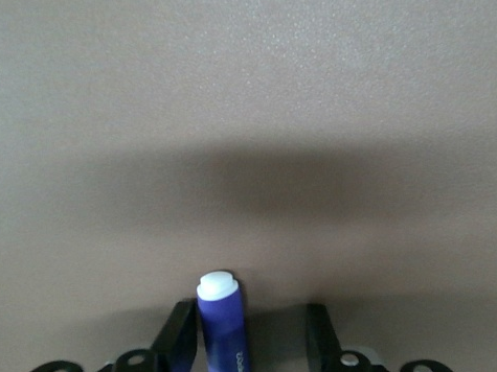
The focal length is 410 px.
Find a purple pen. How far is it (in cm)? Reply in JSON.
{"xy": [219, 293], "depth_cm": 14.1}
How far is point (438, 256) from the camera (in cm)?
14.1
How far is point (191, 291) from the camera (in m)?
0.15
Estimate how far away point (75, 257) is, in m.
0.15
